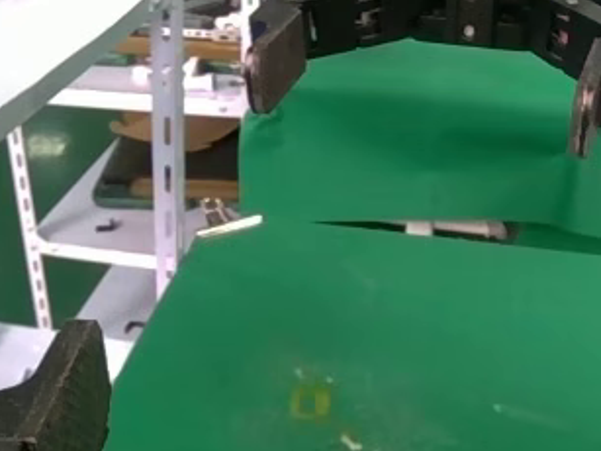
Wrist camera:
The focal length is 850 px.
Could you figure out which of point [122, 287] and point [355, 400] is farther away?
Point [122, 287].
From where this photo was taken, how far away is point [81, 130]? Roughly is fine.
Roughly 10 feet.
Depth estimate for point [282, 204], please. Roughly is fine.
Roughly 5 feet.
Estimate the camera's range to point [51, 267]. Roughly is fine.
Roughly 7 feet.
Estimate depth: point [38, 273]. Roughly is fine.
Roughly 6 feet.
